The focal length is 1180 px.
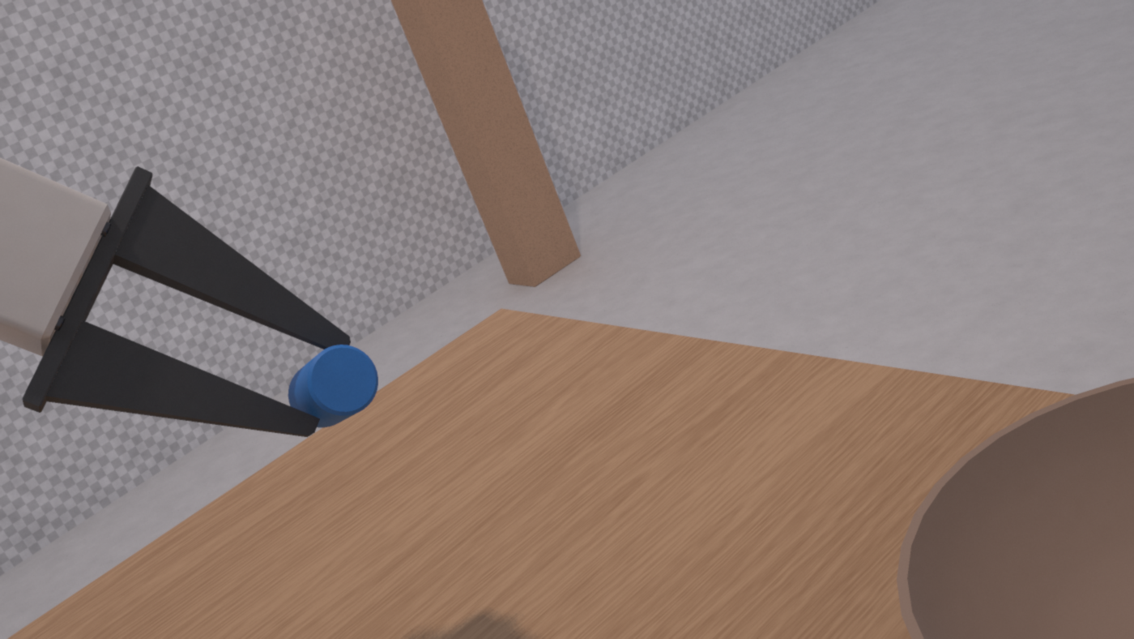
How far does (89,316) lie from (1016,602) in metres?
3.086

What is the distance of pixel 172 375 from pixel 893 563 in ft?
0.837

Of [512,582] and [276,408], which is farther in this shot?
[512,582]

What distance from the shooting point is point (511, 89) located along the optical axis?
11.076 ft

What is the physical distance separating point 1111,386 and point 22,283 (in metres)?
0.346

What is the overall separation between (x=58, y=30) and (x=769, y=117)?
7.600 feet

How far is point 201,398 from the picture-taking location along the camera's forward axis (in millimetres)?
396

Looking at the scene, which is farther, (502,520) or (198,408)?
(502,520)

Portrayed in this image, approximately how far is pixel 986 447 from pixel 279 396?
3.227 meters

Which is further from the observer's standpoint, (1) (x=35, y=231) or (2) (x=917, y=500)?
(2) (x=917, y=500)

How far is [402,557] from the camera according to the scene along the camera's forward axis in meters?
0.539

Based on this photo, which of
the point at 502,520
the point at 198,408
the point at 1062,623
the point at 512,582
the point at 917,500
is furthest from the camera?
the point at 502,520

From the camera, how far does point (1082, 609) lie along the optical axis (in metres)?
0.356

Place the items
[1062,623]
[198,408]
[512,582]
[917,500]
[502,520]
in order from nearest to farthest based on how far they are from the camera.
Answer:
[1062,623]
[198,408]
[917,500]
[512,582]
[502,520]

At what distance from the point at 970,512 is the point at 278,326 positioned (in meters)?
0.237

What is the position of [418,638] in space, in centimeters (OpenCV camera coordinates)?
(-6.0, 12.8, 47.8)

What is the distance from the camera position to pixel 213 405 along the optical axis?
0.398 m

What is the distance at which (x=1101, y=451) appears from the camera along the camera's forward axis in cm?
38.0

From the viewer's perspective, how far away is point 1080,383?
2083 mm

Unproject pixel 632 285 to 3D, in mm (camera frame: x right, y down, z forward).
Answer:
(178, -94, 3240)

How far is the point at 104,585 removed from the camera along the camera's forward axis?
62.2 cm

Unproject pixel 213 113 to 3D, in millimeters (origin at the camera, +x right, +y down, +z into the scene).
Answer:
(-979, -569, 3282)

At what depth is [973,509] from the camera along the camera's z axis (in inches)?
14.52
